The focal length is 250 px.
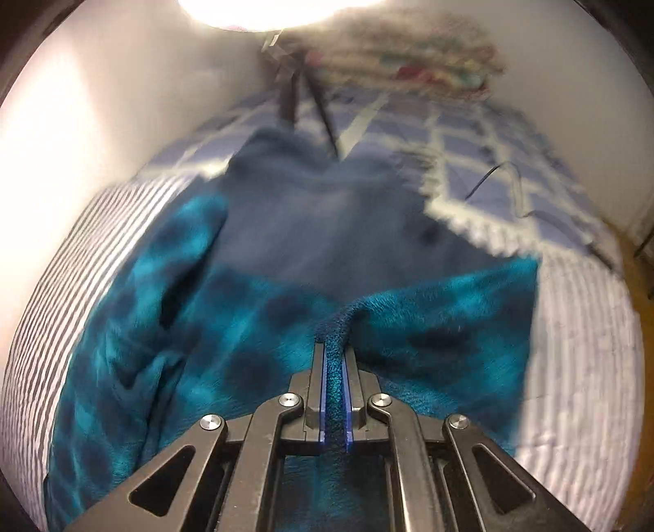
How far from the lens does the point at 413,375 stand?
137 mm

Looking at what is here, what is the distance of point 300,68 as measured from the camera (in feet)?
0.692

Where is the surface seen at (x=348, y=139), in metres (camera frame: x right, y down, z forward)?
(0.039, -0.229, 0.369)

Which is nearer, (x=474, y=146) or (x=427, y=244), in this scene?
(x=427, y=244)

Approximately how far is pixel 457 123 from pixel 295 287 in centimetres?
56.7

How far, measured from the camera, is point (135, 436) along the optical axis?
110 millimetres

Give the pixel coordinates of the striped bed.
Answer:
[572, 368]

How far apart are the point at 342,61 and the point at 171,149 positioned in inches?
22.07

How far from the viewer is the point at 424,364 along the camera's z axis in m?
0.139

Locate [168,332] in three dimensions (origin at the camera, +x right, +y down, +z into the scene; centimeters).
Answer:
(-11.5, 3.9, 16.0)

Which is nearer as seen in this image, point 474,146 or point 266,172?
point 266,172

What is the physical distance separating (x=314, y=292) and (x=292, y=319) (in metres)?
0.025

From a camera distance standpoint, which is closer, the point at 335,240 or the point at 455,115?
the point at 335,240

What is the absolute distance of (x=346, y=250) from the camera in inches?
7.68

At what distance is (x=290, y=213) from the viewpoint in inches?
8.90

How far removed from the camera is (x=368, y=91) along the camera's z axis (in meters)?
0.580

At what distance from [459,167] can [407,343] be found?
1.056 feet

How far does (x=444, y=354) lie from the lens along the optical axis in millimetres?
141
